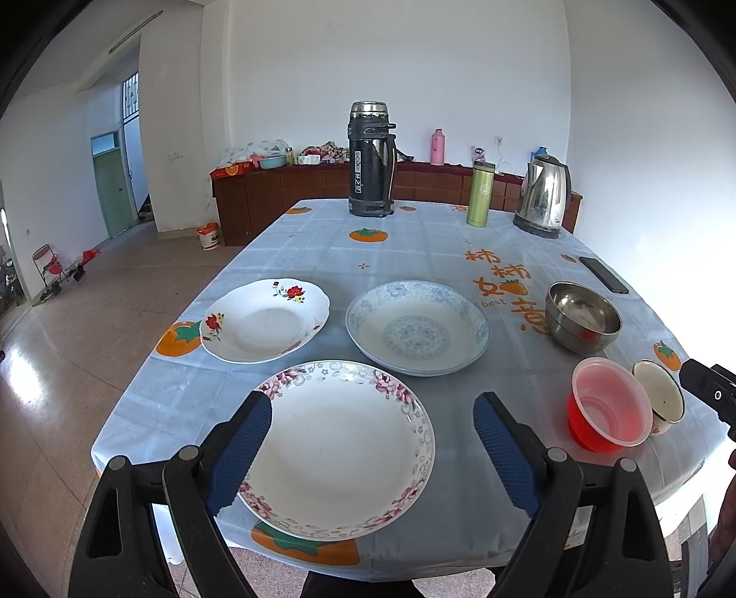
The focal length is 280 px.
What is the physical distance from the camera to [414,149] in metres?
2.348

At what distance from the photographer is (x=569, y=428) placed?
231 millimetres

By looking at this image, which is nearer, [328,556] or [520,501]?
[520,501]

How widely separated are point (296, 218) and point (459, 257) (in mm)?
478

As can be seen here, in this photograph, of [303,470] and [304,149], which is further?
[304,149]

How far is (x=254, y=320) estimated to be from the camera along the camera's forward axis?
1.231 feet

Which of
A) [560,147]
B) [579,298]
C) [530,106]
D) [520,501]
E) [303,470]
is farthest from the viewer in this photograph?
[560,147]

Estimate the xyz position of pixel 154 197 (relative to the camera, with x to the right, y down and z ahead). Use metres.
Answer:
(-2.986, -1.655, 2.792)

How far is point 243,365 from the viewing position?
31.1 cm

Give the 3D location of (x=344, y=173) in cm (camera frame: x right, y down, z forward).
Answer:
(-23.1, -123.9, 221.9)

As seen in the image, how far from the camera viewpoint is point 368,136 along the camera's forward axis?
0.621 meters

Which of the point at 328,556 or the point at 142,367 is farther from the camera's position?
the point at 142,367

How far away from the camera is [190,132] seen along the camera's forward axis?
2274mm

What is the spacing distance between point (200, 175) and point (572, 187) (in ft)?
13.406

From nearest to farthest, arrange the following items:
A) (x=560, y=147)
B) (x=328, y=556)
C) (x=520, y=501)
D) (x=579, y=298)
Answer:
(x=520, y=501) < (x=328, y=556) < (x=579, y=298) < (x=560, y=147)

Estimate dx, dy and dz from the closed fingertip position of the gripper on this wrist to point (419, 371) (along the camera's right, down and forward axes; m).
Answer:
(0.047, 0.018, 0.135)

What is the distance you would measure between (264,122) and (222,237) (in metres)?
1.373

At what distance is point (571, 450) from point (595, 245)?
97.66 inches

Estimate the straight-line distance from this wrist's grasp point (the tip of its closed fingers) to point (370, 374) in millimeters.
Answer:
143

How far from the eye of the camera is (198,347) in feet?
1.096

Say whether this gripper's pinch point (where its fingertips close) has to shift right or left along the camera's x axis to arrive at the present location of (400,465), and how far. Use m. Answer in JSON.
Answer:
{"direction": "right", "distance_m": 0.025}

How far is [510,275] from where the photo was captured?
19.41 inches

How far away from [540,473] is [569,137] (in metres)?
3.297

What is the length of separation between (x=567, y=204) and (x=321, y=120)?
2468 mm

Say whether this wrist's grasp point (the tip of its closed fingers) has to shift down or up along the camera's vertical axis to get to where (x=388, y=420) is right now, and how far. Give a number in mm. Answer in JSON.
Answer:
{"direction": "down", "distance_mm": 61}

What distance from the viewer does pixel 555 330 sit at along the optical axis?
31.9 cm

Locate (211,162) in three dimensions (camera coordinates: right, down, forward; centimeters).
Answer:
(-181.2, -175.7, 249.4)
